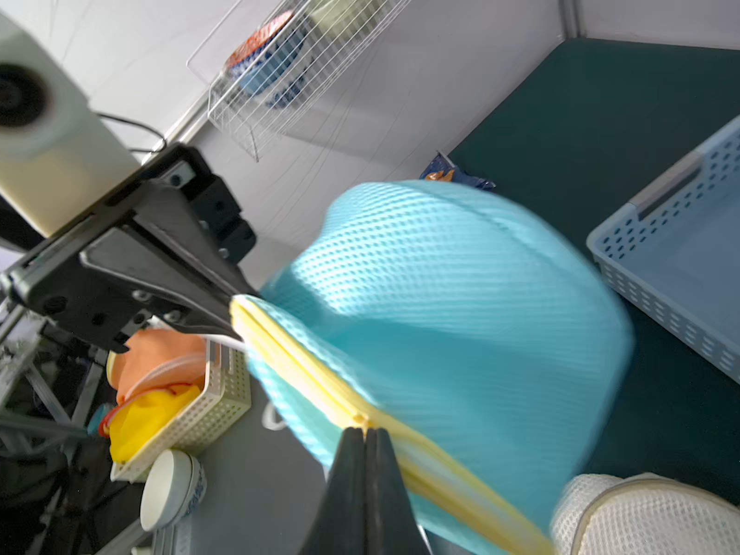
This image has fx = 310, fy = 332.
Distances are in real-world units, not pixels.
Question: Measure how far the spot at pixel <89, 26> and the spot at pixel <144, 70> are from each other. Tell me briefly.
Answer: About 3.0 in.

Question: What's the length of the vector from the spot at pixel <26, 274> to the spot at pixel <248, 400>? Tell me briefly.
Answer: Just about 24.0 in.

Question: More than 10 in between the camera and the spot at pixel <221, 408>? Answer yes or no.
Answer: Yes

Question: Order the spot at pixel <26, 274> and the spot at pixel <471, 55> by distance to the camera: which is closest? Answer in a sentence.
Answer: That's the spot at pixel <26, 274>.

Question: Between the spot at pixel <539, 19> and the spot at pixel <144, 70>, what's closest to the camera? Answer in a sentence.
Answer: It's the spot at pixel <144, 70>.

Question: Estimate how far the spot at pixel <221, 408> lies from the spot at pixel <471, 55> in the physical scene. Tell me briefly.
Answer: Around 33.8 in.

